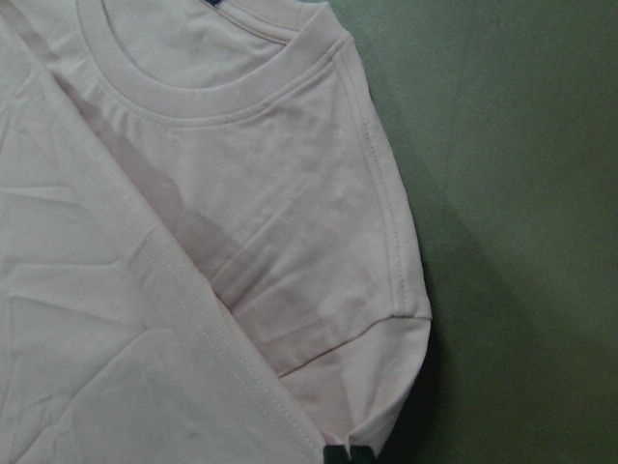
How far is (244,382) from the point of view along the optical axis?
186mm

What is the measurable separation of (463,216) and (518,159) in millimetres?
33

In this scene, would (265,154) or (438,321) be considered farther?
(265,154)

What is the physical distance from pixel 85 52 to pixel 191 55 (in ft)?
0.231

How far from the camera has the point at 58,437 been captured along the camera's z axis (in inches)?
9.03

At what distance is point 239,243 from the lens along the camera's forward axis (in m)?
0.217

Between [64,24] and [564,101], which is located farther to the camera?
[64,24]

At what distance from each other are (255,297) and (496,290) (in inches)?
4.21

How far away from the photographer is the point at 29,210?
10.06 inches

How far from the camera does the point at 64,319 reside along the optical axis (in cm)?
23.8

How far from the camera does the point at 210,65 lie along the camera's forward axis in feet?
0.762

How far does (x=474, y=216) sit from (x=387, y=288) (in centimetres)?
4.9

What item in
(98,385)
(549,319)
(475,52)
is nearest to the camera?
(549,319)

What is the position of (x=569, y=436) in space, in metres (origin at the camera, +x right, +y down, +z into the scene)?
(0.101, 0.080, 0.173)

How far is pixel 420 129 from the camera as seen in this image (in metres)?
0.202

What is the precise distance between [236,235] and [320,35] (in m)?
0.106

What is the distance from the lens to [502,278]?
0.609 feet

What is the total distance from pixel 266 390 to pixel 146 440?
82 mm

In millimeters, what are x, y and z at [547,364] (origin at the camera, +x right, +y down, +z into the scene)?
(94, 54, 178)

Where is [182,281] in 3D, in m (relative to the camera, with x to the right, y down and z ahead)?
(-0.060, 0.024, 0.209)

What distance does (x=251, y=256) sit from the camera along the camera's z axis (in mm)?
214

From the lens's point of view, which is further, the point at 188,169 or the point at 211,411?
the point at 188,169

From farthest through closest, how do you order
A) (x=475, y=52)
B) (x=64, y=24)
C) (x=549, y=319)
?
(x=64, y=24)
(x=475, y=52)
(x=549, y=319)
